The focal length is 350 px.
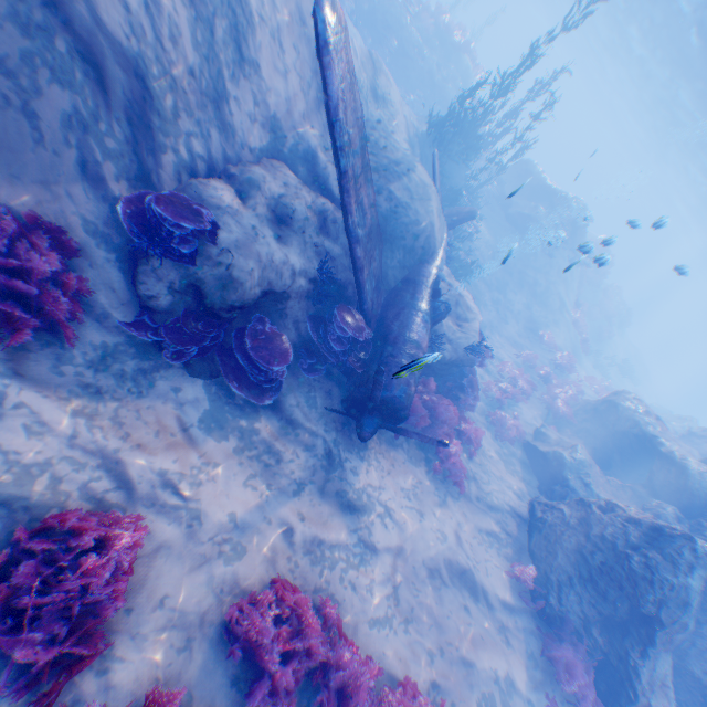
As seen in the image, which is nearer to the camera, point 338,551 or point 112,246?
point 112,246

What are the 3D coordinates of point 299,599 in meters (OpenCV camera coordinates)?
(-0.75, 3.46, 4.98)

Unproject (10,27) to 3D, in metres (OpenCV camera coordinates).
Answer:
(-3.65, -3.47, 3.76)

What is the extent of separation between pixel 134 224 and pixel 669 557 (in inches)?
469

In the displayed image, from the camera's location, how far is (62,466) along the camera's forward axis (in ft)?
13.6

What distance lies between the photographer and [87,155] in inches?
186

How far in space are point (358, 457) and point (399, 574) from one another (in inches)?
93.8

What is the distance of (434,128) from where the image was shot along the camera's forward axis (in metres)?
15.7

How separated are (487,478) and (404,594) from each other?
212 inches

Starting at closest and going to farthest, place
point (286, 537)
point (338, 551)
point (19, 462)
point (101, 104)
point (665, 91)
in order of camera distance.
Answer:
1. point (19, 462)
2. point (101, 104)
3. point (286, 537)
4. point (338, 551)
5. point (665, 91)

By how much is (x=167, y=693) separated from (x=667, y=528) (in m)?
9.90

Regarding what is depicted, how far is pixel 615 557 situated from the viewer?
8000mm

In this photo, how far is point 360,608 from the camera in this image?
6031 mm

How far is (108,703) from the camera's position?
3.47 m

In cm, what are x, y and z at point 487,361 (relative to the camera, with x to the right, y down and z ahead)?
(661, 41, 1741)

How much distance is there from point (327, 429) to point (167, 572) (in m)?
3.81

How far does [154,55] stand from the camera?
5.07 m

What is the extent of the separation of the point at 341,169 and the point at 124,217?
348cm

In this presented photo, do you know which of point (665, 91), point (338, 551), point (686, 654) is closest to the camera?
point (338, 551)

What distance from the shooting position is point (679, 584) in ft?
23.5

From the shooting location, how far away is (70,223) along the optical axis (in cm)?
472

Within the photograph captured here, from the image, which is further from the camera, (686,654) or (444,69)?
(444,69)

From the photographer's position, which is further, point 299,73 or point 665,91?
point 665,91
